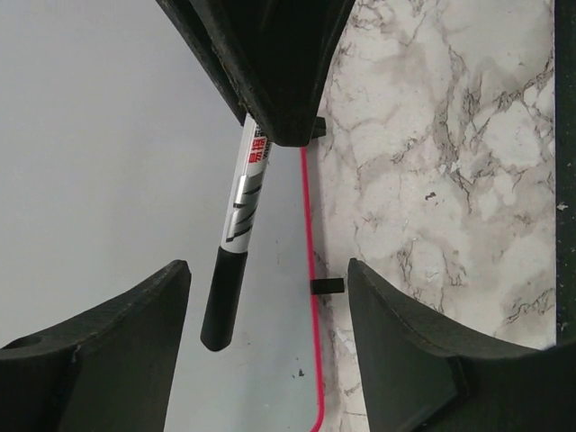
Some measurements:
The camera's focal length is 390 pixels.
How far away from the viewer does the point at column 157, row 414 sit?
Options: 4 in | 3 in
4 in
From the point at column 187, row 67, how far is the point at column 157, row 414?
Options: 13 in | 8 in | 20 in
13 in
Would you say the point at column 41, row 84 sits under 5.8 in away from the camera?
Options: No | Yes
No
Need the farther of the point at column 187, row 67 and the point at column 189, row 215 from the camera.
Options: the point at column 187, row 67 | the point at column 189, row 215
the point at column 187, row 67
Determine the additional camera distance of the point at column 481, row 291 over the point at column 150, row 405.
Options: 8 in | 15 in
8 in
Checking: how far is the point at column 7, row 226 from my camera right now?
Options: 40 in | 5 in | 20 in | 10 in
10 in
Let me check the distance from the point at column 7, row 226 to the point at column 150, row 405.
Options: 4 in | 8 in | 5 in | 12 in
8 in
